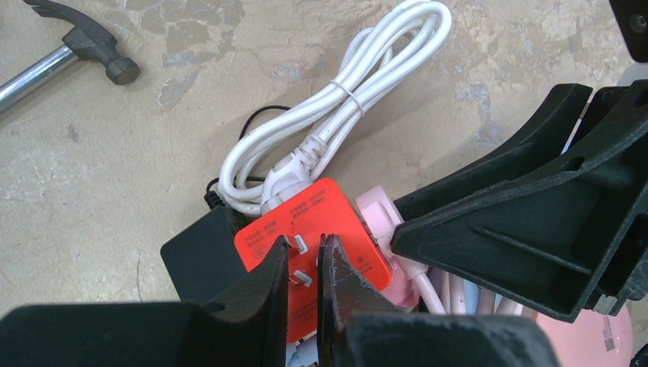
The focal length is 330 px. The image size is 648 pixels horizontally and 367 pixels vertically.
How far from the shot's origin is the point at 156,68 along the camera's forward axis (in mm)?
211

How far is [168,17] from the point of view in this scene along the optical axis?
21.6 centimetres

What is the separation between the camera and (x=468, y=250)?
148 millimetres

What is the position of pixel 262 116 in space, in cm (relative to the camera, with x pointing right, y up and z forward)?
(-4.6, 4.8, 22.7)

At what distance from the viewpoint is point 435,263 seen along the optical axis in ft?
0.50

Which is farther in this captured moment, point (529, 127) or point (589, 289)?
point (529, 127)

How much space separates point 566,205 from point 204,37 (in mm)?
230

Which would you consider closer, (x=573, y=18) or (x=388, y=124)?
(x=388, y=124)

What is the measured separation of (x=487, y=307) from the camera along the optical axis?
0.745ft

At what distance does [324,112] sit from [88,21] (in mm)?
148

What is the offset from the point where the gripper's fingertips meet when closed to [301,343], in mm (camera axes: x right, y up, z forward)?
(-5, -51, 9)

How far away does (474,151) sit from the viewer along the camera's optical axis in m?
0.27

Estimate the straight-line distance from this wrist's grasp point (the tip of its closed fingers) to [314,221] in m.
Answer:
0.01

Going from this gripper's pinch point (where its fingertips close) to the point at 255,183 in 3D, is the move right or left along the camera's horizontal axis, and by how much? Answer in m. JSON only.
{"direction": "left", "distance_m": 0.041}

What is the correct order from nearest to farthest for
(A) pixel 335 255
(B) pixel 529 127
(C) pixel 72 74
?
(A) pixel 335 255 < (B) pixel 529 127 < (C) pixel 72 74

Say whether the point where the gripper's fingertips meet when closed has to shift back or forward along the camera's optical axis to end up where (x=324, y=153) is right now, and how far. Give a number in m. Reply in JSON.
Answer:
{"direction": "forward", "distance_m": 0.043}

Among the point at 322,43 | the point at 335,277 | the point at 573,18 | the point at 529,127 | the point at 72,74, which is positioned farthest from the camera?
the point at 573,18

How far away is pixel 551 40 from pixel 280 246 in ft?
1.08

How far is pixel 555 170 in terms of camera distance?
130 millimetres

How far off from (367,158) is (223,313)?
18.9cm

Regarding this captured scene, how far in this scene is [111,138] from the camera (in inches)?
7.91

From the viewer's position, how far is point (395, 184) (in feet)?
0.82

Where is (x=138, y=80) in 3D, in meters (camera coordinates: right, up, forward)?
(-0.122, 0.067, 0.208)

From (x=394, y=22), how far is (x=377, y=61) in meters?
0.02

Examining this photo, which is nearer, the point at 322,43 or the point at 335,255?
the point at 335,255

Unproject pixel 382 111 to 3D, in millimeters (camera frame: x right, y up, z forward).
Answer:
(41, 58, 252)

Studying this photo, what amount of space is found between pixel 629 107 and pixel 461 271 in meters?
0.09
